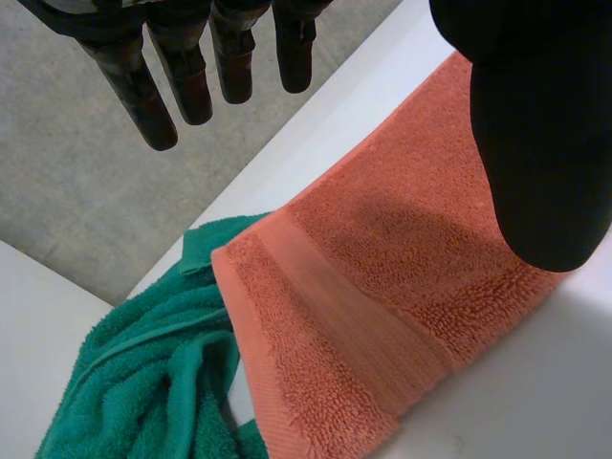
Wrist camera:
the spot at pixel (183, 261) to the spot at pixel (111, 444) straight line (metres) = 0.145
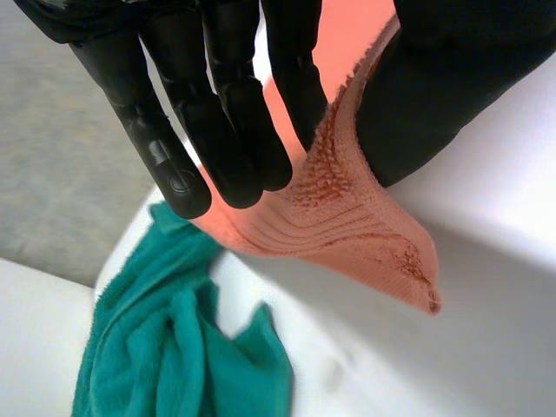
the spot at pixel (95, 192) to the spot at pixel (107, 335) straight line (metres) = 0.435
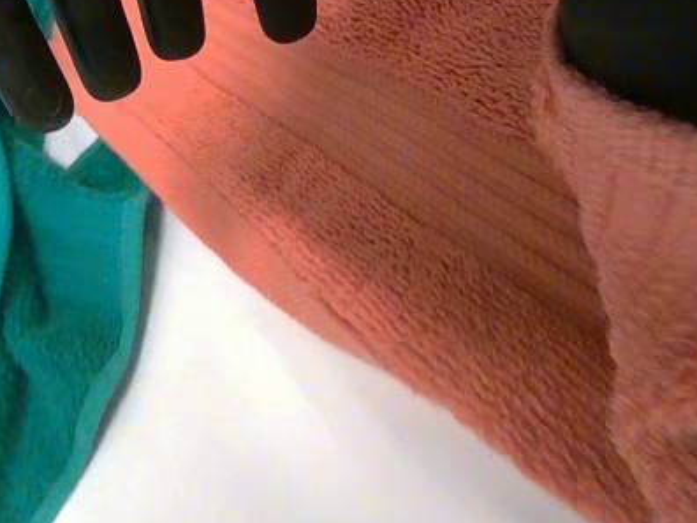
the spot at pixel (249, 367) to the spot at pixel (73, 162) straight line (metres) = 0.143
